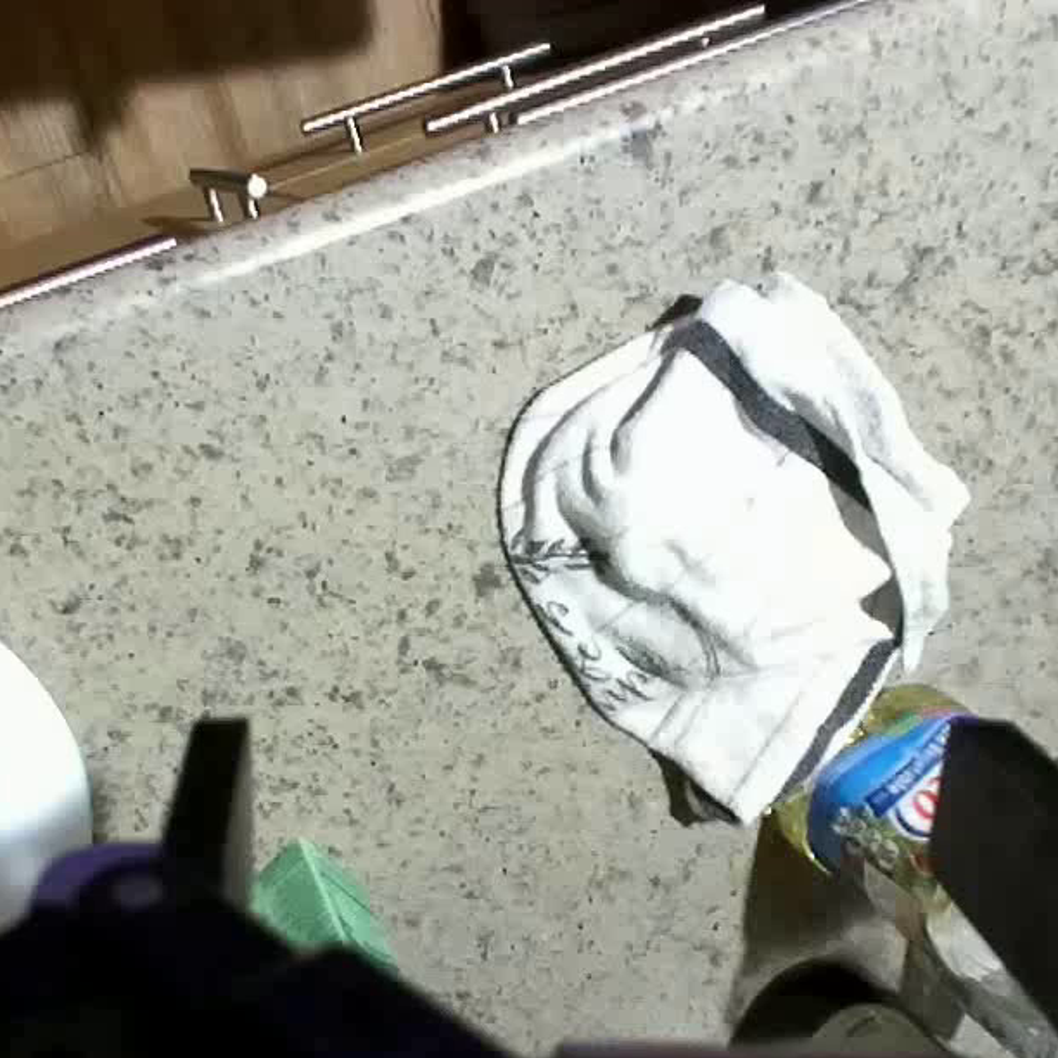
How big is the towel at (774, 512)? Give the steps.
Real span ≈ 16.7 cm
Edge pixels: (567, 664), (905, 418)
Apparent span = √((905 - 567)² + (664 - 418)²) = 418 px
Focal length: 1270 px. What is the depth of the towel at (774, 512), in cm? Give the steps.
Distance = focal length × real span / apparent span = 1270 × 16.7 / 418 = 50.7 cm
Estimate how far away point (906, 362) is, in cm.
55.5
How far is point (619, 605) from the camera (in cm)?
53.9
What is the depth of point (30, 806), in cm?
50.8
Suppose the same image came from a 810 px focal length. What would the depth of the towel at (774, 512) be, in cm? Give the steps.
Distance = focal length × real span / apparent span = 810 × 16.7 / 418 = 32.4 cm
